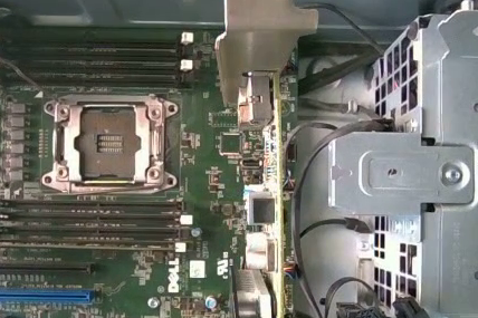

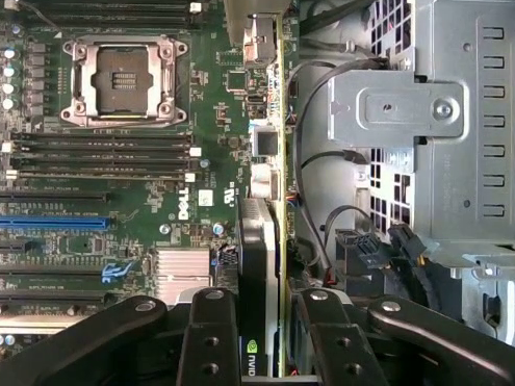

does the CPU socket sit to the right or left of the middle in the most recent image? left
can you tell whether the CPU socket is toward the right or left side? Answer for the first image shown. left
